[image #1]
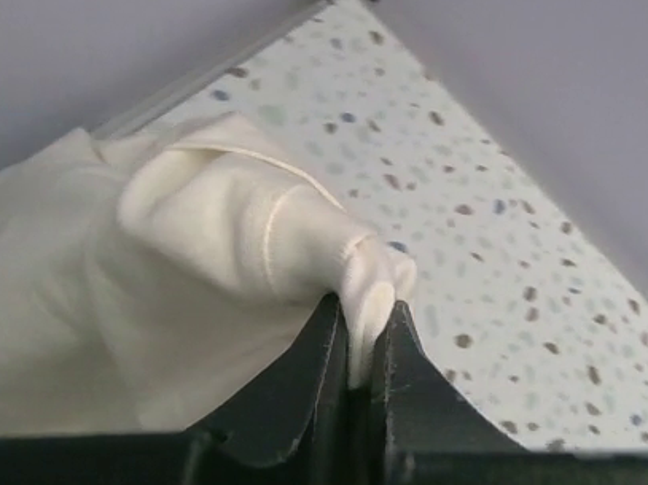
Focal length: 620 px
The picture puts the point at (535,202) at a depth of 71.0 centimeters.
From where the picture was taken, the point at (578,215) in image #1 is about 73.6 centimeters away.
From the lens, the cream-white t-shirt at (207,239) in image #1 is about 14.9 centimeters away.
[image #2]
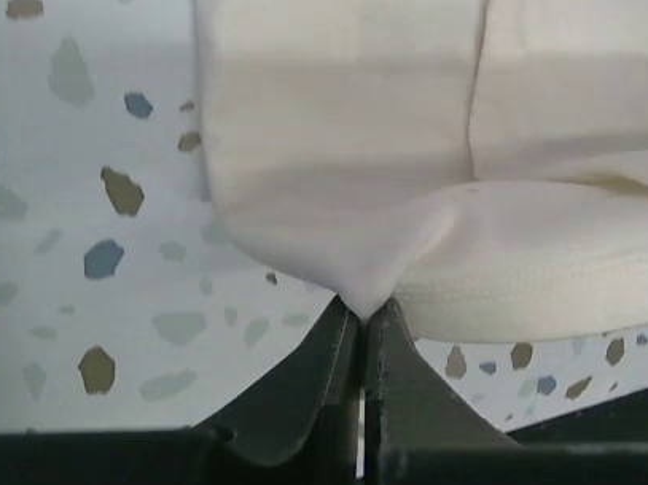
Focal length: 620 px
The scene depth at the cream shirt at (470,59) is 24.5 centimeters.
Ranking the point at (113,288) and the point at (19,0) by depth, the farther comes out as the point at (113,288).
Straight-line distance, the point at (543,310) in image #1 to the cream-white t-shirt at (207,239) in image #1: 57.2 centimeters.
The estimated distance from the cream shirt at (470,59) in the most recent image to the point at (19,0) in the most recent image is 15.9 centimeters.
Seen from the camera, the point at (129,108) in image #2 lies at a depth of 21.2 centimeters.
